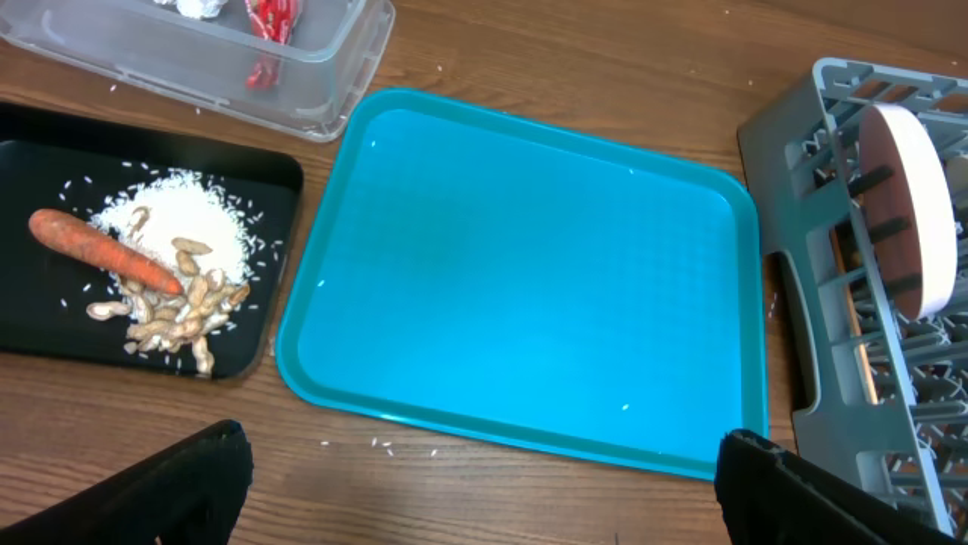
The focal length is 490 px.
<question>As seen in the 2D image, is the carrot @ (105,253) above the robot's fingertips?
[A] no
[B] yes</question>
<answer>B</answer>
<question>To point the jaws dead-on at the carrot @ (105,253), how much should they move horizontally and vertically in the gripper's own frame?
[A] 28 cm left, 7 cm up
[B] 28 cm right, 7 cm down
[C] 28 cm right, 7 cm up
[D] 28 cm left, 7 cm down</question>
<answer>D</answer>
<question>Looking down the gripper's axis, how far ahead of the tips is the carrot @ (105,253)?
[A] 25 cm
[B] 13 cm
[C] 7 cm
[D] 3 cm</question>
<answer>A</answer>
